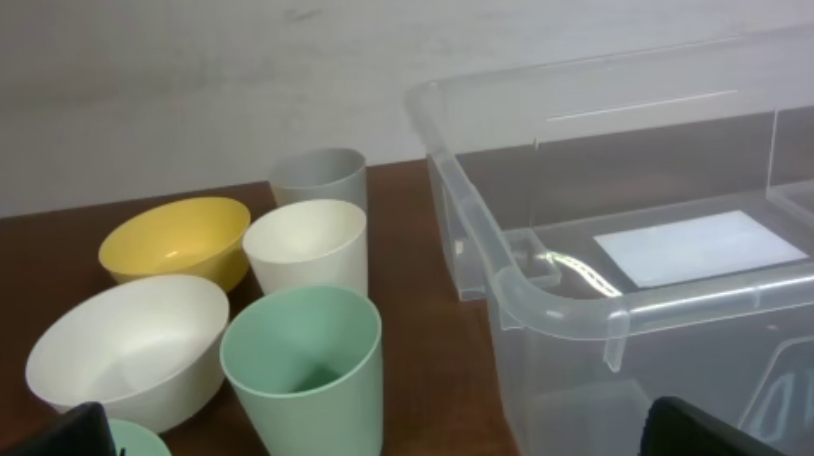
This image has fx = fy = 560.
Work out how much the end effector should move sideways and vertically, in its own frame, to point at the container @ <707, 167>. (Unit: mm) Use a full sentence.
In gripper coordinates, pointing the fingers straight at the container @ <707, 167> calls for a shift of 259 mm to the right and 74 mm down.

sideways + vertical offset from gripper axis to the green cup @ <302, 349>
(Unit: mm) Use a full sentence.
The alignment correction needed for the green cup @ <302, 349> in the gripper's frame is 44 mm to the left and 113 mm down.

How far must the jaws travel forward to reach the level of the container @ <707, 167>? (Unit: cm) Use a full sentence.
The axial distance from the jaws to the container @ <707, 167> is 35.1 cm.

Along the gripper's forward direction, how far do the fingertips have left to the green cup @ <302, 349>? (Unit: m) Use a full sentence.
In the gripper's forward direction, the gap from the tips to the green cup @ <302, 349> measures 0.167 m.

